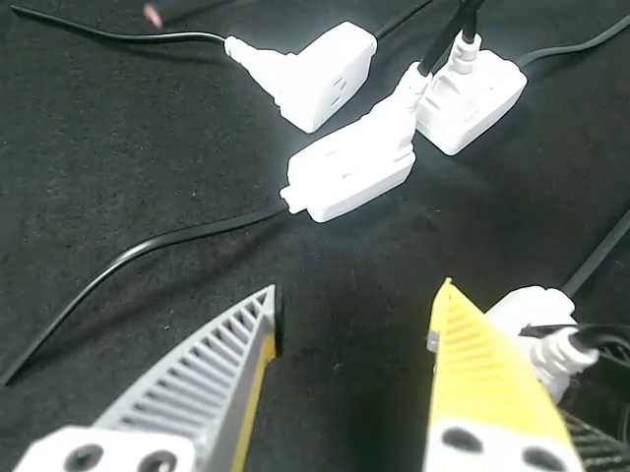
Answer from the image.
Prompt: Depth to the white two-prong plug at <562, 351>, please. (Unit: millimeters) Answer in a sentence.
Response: From where the picture was taken, the white two-prong plug at <562, 351> is about 119mm away.

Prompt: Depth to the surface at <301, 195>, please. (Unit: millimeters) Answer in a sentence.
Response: From where the picture was taken, the surface at <301, 195> is about 188mm away.

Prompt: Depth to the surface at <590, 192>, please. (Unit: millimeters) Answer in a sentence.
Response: From where the picture was taken, the surface at <590, 192> is about 205mm away.

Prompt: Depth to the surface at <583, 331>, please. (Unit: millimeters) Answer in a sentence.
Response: From where the picture was taken, the surface at <583, 331> is about 118mm away.

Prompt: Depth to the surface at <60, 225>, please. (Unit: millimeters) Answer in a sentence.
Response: From where the picture was taken, the surface at <60, 225> is about 193mm away.

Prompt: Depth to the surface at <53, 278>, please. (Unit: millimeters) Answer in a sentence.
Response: From where the picture was taken, the surface at <53, 278> is about 183mm away.

